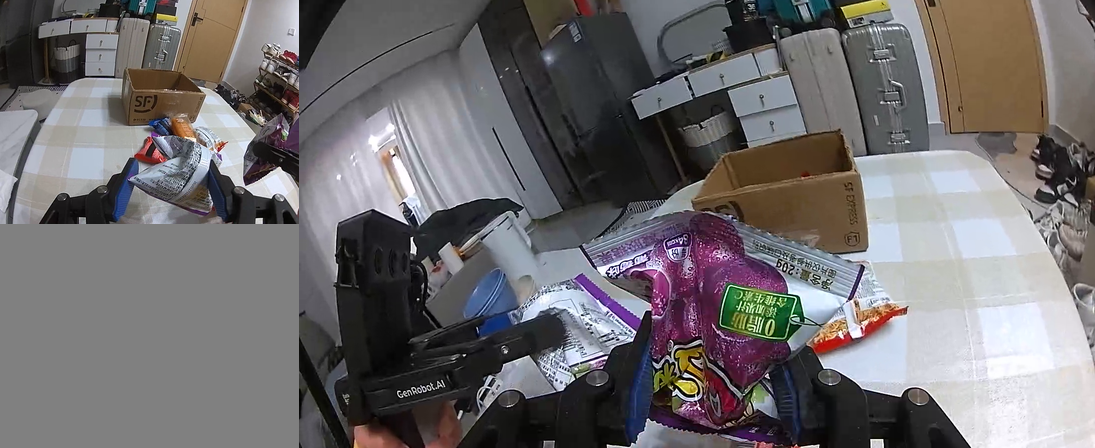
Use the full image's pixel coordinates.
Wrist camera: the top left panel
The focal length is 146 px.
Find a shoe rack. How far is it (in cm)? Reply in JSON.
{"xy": [286, 78], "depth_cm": 117.0}
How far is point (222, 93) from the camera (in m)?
1.95
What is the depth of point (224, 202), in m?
0.07
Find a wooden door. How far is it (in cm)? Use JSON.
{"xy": [213, 29], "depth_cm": 192.0}
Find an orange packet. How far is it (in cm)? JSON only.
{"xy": [183, 128], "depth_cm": 33.1}
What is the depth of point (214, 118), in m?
0.51
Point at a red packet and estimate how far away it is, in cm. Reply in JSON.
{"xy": [149, 152], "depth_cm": 28.4}
